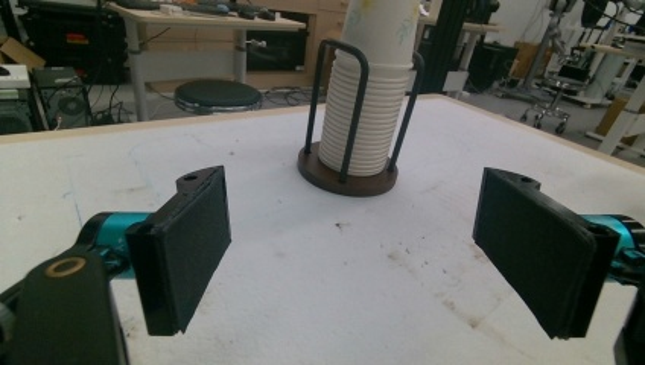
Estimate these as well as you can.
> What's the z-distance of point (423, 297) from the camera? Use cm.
22.1 centimetres
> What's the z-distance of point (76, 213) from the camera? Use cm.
24.3 centimetres
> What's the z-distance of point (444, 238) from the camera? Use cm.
28.0 centimetres
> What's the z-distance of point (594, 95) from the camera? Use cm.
405.8 centimetres
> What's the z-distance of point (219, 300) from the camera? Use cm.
19.6 centimetres
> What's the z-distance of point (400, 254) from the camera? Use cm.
25.4 centimetres
